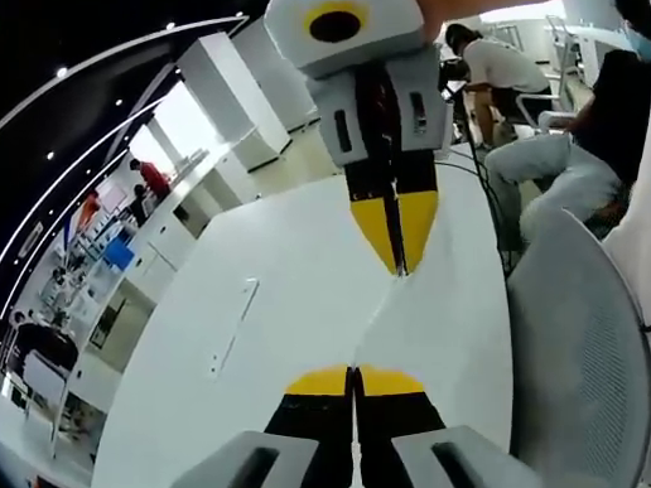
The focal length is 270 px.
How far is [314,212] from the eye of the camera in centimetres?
80.7

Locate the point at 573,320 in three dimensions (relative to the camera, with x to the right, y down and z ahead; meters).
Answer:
(0.276, 0.089, 0.194)

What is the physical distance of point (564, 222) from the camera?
22.7 cm

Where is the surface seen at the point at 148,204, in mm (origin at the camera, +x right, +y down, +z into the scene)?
(-2823, -602, 3528)

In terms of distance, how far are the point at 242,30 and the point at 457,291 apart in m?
5.58

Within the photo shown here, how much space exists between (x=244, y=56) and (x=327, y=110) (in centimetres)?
552.5

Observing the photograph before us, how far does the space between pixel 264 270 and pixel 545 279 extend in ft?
2.13

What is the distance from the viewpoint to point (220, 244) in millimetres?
1011

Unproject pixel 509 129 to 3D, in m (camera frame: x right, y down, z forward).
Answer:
(1.575, -1.011, 1.766)

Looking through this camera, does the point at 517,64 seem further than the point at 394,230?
Yes

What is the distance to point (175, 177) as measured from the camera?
430.4cm

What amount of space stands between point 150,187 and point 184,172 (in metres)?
0.71

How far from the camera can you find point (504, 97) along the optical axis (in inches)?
51.76

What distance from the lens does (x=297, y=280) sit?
2.041ft

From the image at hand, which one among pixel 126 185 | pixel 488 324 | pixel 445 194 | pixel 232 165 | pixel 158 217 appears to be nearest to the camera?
pixel 488 324

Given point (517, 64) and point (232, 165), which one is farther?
point (232, 165)

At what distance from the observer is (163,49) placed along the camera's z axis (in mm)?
2768

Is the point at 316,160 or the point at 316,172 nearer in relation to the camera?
the point at 316,172

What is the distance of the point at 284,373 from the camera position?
45.2 cm

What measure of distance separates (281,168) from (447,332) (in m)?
3.70

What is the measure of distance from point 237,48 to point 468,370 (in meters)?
5.74

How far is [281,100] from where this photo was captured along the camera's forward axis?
180.77 inches

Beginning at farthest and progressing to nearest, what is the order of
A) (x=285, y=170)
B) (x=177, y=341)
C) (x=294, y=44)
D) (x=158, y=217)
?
(x=285, y=170) > (x=158, y=217) > (x=177, y=341) > (x=294, y=44)
